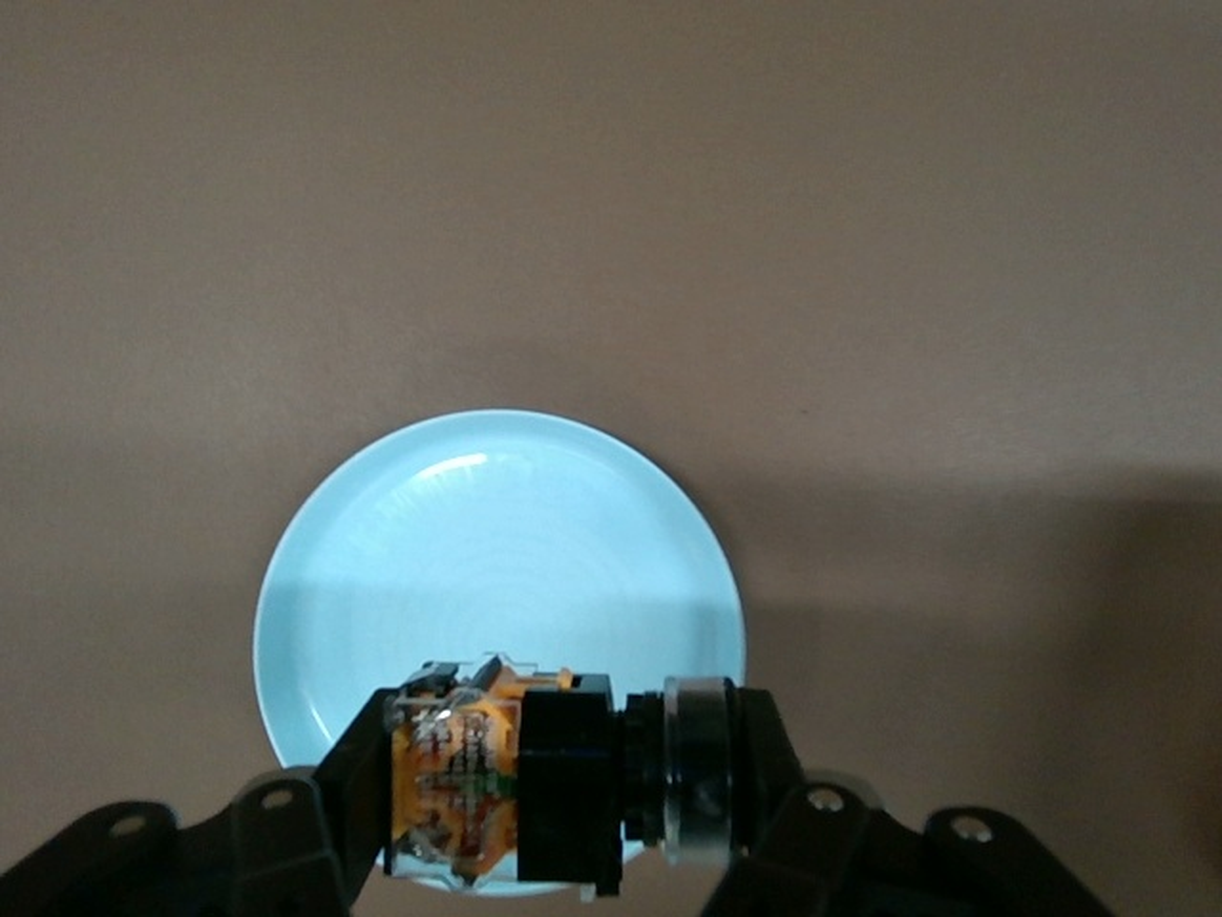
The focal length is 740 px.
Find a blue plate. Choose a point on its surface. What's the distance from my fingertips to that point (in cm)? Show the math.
Where the fingertips would meet: at (570, 746), depth ≈ 16.4 cm
Blue plate: at (510, 533), depth ≈ 29.1 cm
Ahead = object depth − fingertip depth = 29.1 − 16.4 = 12.7 cm
Right of the fingertips ≈ -3.1 cm
Down from the fingertips ≈ -3.6 cm
Distance = √(ahead² + right² + down²) = √(12.7² + (-3.1)² + (-3.6)²) = 13.6 cm
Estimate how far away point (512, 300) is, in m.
0.297
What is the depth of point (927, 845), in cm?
10.6
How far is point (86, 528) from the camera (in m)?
0.293
